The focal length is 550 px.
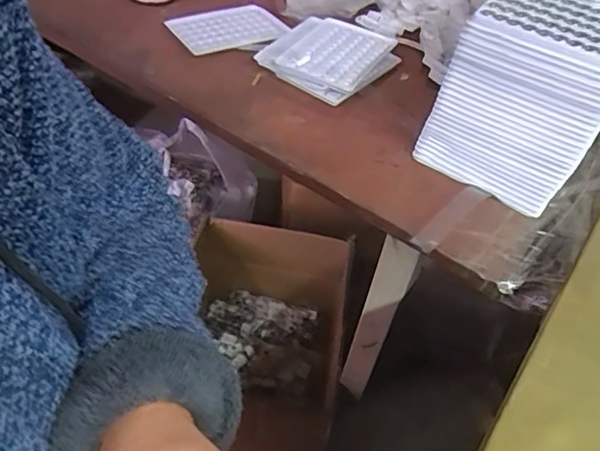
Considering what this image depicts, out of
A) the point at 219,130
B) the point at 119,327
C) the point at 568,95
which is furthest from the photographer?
the point at 219,130

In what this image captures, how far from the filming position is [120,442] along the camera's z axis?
224 mm

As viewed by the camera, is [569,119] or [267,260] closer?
[569,119]

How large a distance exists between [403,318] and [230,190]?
433mm

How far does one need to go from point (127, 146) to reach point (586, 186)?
39.2cm

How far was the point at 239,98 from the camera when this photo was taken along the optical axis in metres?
0.580

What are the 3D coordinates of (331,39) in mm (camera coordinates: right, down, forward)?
(38, -225, 667)

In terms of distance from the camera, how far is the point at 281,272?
1103 millimetres

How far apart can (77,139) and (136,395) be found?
13.9cm

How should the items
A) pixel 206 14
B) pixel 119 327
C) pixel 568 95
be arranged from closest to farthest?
pixel 119 327, pixel 568 95, pixel 206 14

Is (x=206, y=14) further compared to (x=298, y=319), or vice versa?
(x=298, y=319)

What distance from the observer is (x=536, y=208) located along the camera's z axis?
484 millimetres

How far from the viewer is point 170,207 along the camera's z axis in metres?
0.380

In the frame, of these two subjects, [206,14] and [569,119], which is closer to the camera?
[569,119]

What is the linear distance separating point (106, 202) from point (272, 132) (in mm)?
258

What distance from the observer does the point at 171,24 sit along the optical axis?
0.653 meters

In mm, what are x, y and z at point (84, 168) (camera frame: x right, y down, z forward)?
(-114, -30, 292)

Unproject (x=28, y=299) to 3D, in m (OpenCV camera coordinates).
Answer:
(-0.112, 0.031, 0.228)

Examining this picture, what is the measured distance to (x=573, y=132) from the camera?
0.440 m

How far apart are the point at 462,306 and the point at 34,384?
913 millimetres

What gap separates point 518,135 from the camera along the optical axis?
1.529ft

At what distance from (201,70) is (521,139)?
13.41 inches

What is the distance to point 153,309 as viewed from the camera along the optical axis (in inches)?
11.23
